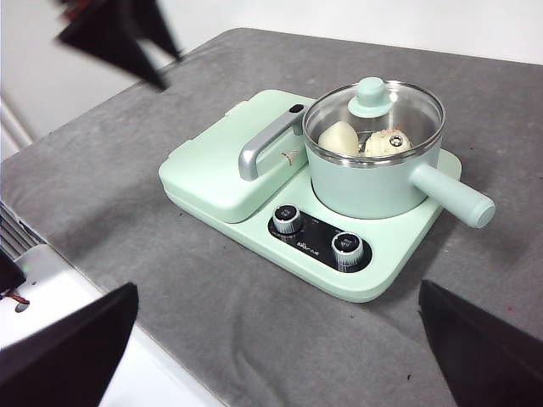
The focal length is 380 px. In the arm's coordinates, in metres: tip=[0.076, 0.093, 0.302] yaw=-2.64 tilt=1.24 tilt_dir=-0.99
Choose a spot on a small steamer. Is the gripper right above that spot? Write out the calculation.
Small steamer: at (373, 182)
Spot straight below the gripper: below the picture
Error right in the picture ≈ 0.067 m
Error up in the picture ≈ 0.249 m
Picture right, in the arm's axes = (cos(yaw), sin(yaw)) = (cos(-2.64), sin(-2.64)) = (-0.877, -0.481)
Picture up, in the arm's axes = (-sin(yaw), cos(yaw)) = (0.481, -0.877)
Move = error right * picture right + error up * picture up = 0.067 * (-0.877, -0.481) + 0.249 * (0.481, -0.877) = (0.061, -0.251) m
Goal = tip + move = (0.076, 0.093) + (0.061, -0.251) = (0.137, -0.158) m
Distance to move = sqrt(0.061^2 + (-0.251)^2) = 0.258 m
Lined up (within 0.02 m)? 0.258 >= 0.02, so no
